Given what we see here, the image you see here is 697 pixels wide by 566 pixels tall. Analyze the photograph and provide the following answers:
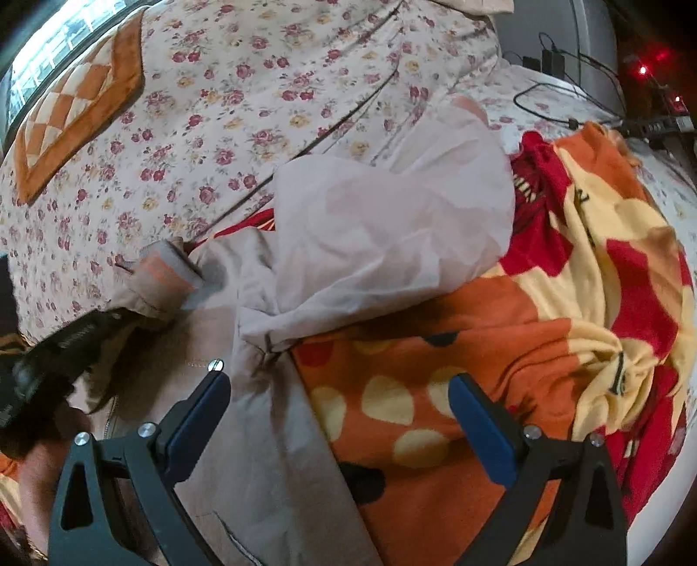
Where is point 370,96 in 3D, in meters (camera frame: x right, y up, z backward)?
(0.051, 0.306, -0.321)

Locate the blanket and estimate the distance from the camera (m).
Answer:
(479,370), 0.137 m

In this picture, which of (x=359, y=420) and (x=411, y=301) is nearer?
(x=359, y=420)

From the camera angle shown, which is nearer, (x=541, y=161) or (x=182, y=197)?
(x=541, y=161)

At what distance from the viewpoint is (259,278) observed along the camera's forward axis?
21.4cm

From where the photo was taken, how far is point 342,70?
31.5 cm

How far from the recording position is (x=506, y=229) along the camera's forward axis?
18.2 centimetres

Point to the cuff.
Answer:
[161, 279]

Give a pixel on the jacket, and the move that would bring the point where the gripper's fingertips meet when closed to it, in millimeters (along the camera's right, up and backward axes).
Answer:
(270, 457), offset (-36, -48, 9)

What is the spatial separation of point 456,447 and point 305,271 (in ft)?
0.474

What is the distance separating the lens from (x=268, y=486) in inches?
4.95

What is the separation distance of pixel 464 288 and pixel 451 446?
11.9 centimetres

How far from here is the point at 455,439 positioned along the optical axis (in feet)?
0.364

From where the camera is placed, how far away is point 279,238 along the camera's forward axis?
0.650 ft

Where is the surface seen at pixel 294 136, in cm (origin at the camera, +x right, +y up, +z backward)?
(-6.1, 23.0, -33.1)

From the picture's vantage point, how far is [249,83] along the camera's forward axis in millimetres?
309

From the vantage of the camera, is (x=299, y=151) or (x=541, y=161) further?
(x=299, y=151)

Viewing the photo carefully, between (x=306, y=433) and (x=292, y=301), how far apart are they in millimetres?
90

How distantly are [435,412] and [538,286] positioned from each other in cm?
13.3

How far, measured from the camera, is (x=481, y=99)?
0.958ft
